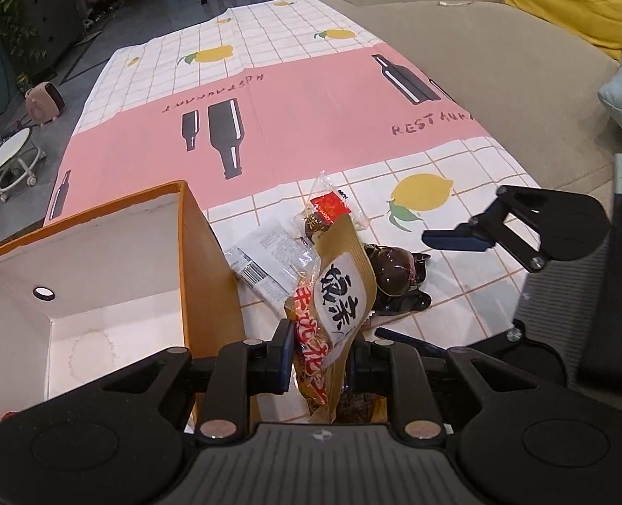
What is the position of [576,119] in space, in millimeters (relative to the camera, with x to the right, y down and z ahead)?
(398, -200, 383)

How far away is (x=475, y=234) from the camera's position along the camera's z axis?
19.6 centimetres

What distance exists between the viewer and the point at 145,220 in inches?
8.45

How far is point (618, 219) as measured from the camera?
0.090m

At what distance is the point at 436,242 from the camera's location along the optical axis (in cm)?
22.3

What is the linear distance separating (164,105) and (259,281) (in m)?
0.383

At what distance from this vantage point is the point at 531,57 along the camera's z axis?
49.0cm

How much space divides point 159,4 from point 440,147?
3.829 metres

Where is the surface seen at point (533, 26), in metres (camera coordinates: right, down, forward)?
(0.541, -0.552, 0.589)

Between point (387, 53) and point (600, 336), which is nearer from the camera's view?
point (600, 336)

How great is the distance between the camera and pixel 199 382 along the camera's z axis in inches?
3.59

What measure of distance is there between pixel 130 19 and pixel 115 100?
3.196 meters

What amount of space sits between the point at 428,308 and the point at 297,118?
0.283 m

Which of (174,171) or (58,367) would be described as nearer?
(58,367)

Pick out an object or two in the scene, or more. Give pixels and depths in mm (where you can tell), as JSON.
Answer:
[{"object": "tan snack packet", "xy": [342, 288], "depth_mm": 138}, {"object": "chequered tablecloth", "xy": [302, 111], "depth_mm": 422}, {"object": "beige sofa", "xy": [507, 74], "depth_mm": 455}, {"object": "open orange box", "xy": [208, 256]}]

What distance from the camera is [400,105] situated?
411 millimetres

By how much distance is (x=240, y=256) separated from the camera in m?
0.295

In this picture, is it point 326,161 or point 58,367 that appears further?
point 326,161
